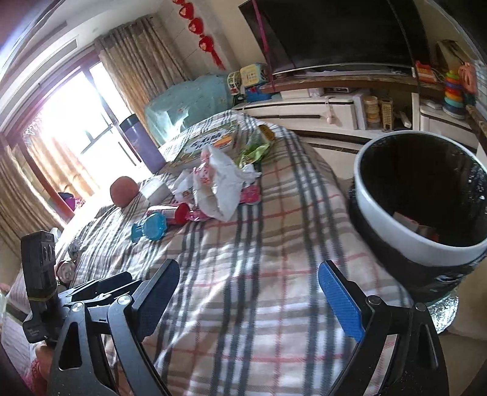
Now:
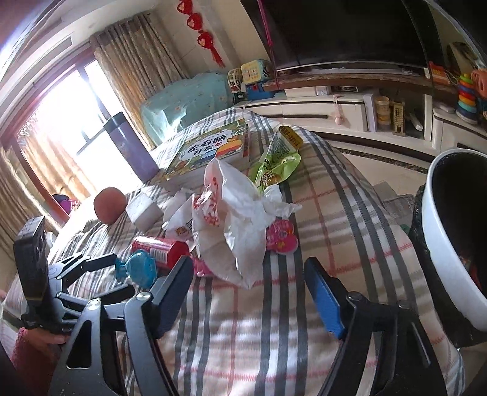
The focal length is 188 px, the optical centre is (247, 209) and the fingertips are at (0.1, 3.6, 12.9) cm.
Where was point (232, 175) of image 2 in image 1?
[219, 154]
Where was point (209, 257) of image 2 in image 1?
[204, 204]
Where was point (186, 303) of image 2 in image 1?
[185, 243]
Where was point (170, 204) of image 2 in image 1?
[177, 180]
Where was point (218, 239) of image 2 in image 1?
[209, 193]
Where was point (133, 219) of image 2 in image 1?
[147, 195]
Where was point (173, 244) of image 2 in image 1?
[178, 205]
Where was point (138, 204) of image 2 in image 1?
[151, 186]
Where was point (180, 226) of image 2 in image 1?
[185, 190]
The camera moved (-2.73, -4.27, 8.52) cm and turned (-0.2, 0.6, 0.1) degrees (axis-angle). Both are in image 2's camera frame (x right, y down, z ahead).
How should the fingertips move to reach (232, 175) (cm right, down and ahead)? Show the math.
Same point in image 1: (219, 154)
Lens distortion: too large to triangulate
Depth ~ 11.4 cm
Right of the camera = (x - centre x) * depth / focal length = (232 - 247) * 11.4 / 188 = -0.9 cm
Down from the camera = (y - centre y) * depth / focal length = (175 - 209) * 11.4 / 188 = -2.1 cm
Offset = (right, down, depth) - fingertips = (-0.9, -2.1, 11.4) - (0.1, 3.6, 12.9) = (-1.0, -5.7, -1.5) cm
If I closed now, would that point be between the fingertips? no
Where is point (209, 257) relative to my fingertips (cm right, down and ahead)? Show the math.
Same point in image 1: (204, 204)
Lens distortion: small
Corrected for the turn = (204, 204) rotated by (0.2, -0.6, -0.1) degrees = (202, 203)
Parallax in y = 203 - 257 = -54 px
Pixels from centre = 203 - 209 = -6 px
Depth = (focal length * move down - pixels from centre * move ahead) / parallax = (188 * (-4.27) - (-6) * 8.52) / (-54) = (-802.76 - (-51.12)) / (-54) = -751.64 / (-54) = 13.9 cm
Right of the camera ~ -2.9 cm
Down from the camera ~ 3.8 cm
Offset = (right, down, depth) - fingertips = (-2.9, 3.8, 13.9) - (0.1, 3.6, 12.9) = (-3.0, 0.2, 1.0) cm
If I closed now, would that point be between the fingertips? maybe
